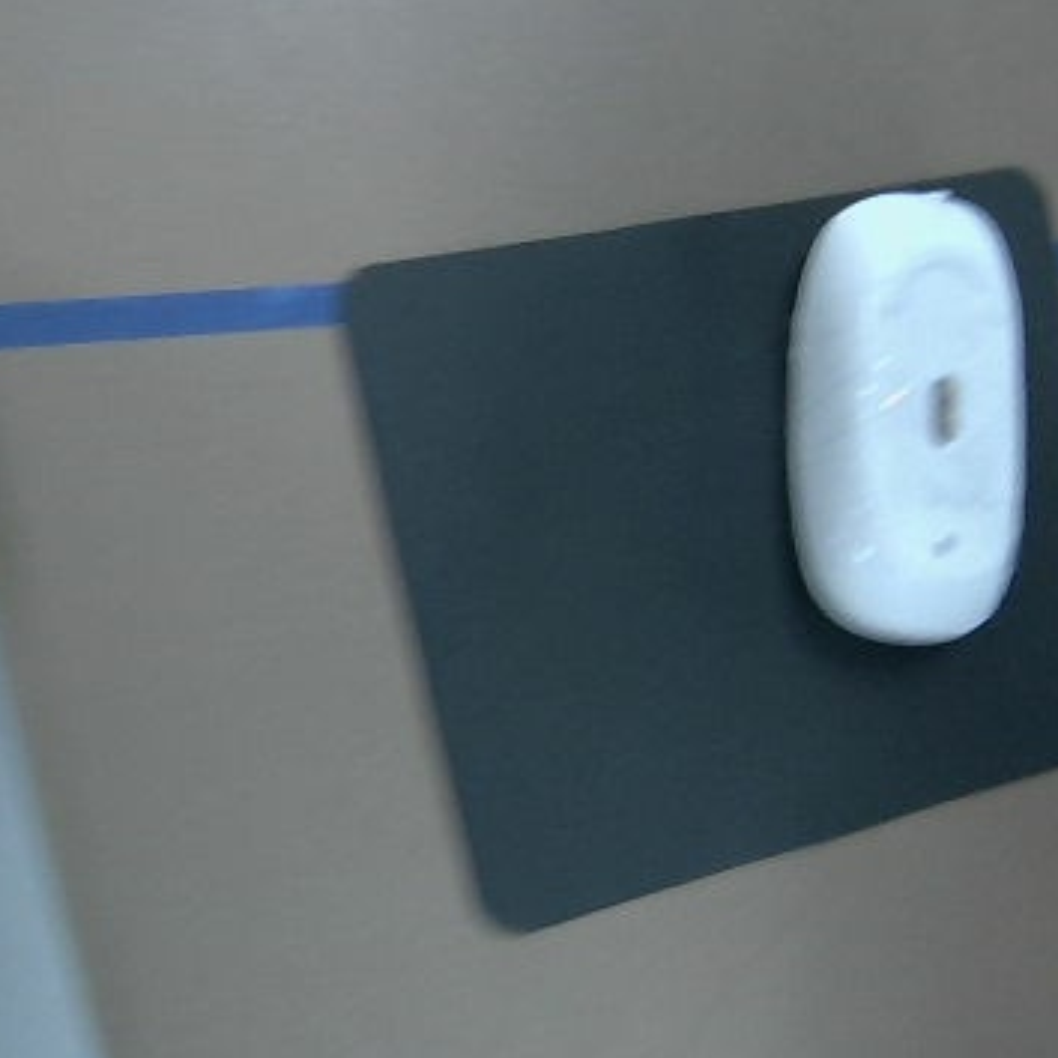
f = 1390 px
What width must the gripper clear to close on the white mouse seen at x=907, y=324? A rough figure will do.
2 in
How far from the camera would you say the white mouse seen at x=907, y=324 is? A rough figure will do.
13 in
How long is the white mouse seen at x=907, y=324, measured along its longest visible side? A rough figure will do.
4 in
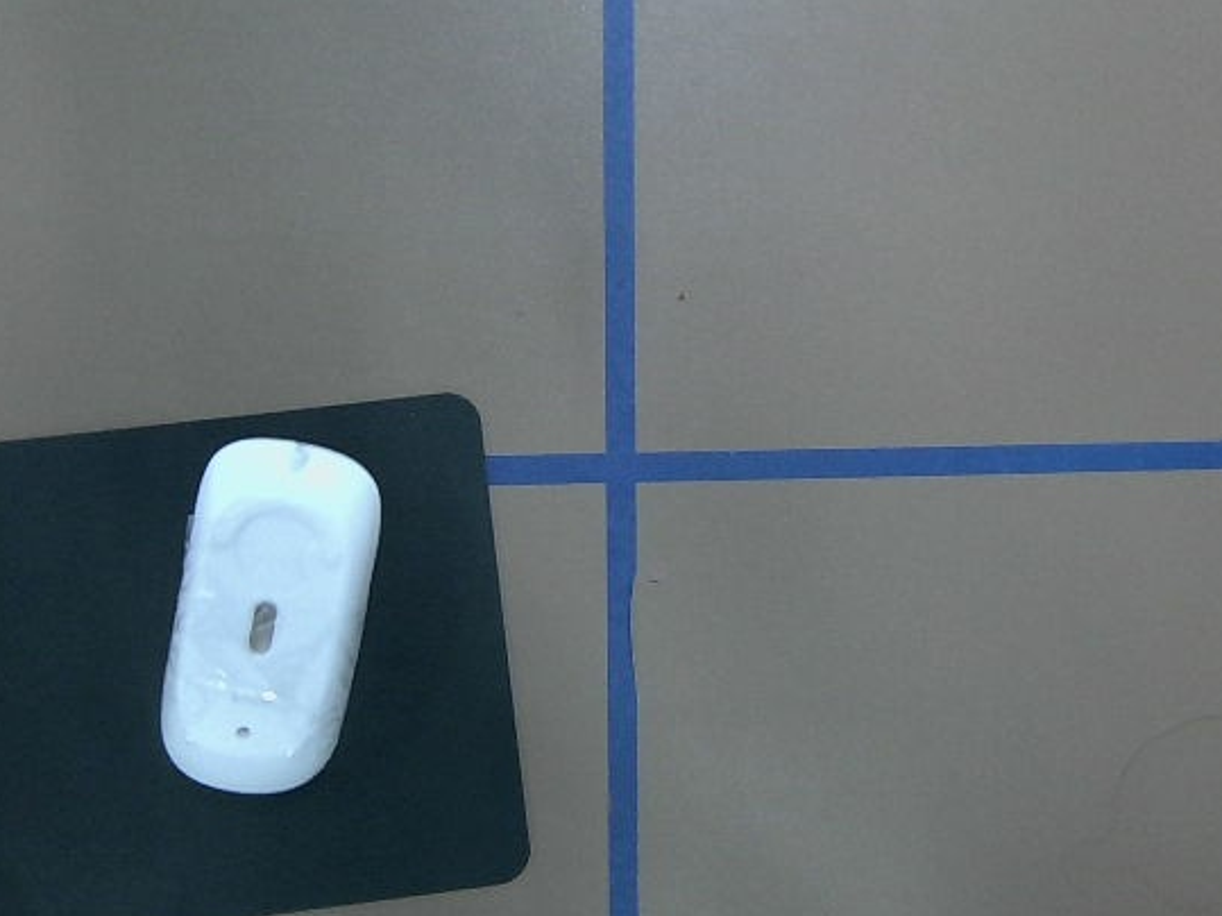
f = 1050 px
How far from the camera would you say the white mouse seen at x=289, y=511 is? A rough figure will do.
12 in
